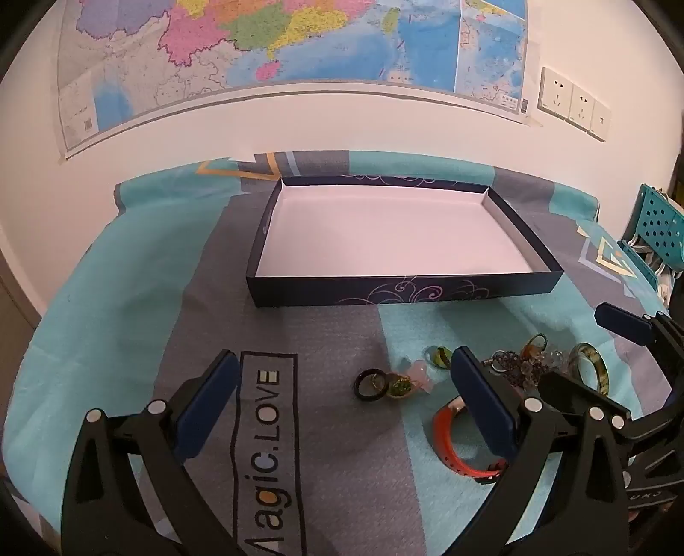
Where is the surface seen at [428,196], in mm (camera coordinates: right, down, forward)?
(115, -108, 334)

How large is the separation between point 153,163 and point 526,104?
66.3 centimetres

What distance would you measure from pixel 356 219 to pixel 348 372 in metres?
0.18

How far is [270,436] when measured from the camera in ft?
0.42

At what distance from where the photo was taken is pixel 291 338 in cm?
18.2

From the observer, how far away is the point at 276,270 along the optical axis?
0.23 metres

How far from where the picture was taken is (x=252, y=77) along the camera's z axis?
280 mm

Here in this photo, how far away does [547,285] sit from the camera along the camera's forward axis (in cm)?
20.8

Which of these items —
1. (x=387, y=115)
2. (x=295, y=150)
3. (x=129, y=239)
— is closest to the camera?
(x=129, y=239)

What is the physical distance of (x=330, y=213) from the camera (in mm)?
299

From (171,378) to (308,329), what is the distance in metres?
0.11

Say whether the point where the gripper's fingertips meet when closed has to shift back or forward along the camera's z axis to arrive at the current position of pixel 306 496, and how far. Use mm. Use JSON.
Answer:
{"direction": "back", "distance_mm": 28}

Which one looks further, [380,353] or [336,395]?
[380,353]

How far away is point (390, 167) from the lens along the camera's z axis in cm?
37.0

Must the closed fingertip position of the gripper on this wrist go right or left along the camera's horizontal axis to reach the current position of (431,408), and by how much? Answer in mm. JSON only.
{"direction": "right", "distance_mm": 55}

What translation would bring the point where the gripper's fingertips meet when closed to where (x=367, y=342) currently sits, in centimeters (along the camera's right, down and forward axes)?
(1.7, 1.2, 5.1)

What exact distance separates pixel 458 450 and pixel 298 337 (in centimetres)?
13.3

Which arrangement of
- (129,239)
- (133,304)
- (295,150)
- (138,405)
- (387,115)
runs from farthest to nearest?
(295,150) → (387,115) → (129,239) → (133,304) → (138,405)

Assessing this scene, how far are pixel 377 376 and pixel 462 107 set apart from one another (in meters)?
0.40

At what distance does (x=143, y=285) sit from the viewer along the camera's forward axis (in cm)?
20.8

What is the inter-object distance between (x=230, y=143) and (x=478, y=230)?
378 millimetres

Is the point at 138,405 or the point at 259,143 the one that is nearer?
the point at 138,405

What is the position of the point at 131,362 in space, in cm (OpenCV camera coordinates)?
(-16.8, 6.8, 14.9)

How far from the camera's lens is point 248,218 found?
0.29 m

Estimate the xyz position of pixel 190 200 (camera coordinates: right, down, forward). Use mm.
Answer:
(-244, -120, 354)

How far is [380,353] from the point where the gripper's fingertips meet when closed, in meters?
0.05

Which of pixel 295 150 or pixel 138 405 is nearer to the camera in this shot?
pixel 138 405
